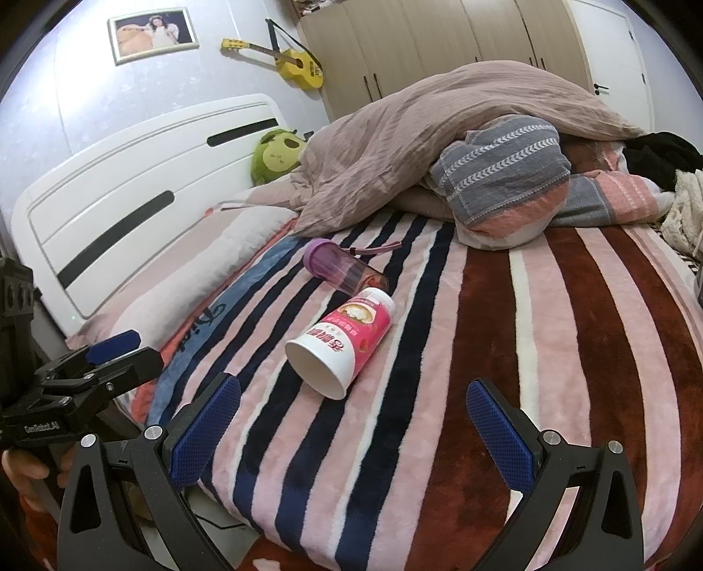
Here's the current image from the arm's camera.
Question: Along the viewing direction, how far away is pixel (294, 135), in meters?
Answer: 1.200

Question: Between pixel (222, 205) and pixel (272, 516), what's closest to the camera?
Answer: pixel (272, 516)

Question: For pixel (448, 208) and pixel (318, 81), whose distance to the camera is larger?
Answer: pixel (318, 81)

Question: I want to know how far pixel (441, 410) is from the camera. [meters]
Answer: 0.232

